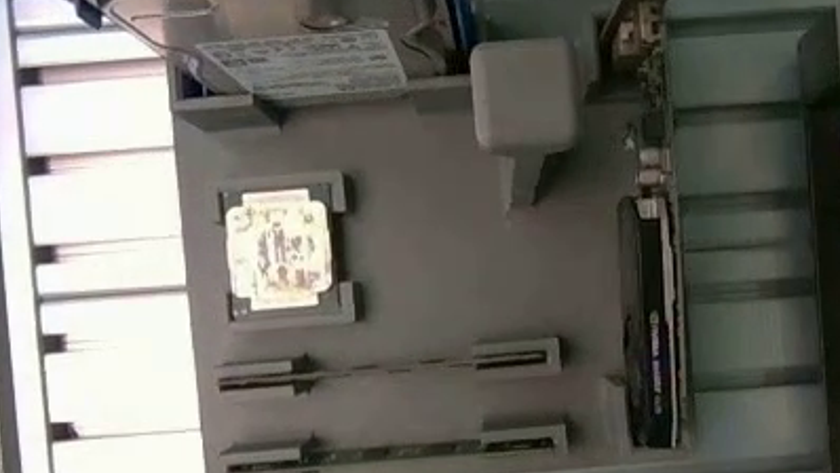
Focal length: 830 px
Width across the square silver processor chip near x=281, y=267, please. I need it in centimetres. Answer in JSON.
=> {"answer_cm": 4.4}
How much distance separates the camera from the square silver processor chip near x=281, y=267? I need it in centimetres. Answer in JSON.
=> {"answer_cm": 34.9}
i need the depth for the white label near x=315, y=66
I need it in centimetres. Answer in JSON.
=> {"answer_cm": 29.8}
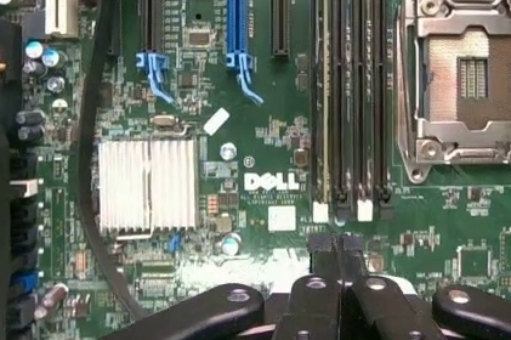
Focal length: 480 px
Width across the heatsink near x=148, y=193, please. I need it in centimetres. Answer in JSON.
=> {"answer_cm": 4.5}
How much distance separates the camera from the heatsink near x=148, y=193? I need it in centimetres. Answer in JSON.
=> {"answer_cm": 22.5}
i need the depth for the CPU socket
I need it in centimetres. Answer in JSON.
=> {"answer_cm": 23.6}
